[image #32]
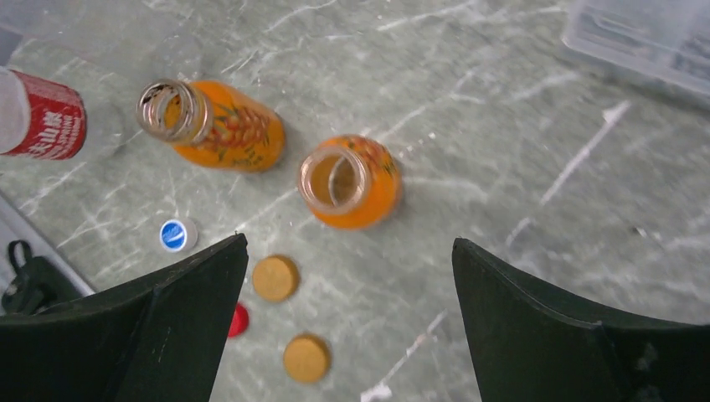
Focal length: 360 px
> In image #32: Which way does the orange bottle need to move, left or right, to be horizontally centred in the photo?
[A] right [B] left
A
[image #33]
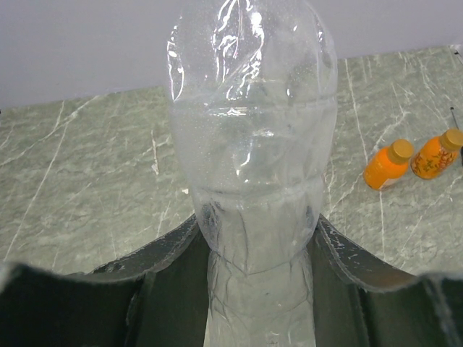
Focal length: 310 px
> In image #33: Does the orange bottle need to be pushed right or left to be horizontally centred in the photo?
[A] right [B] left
B
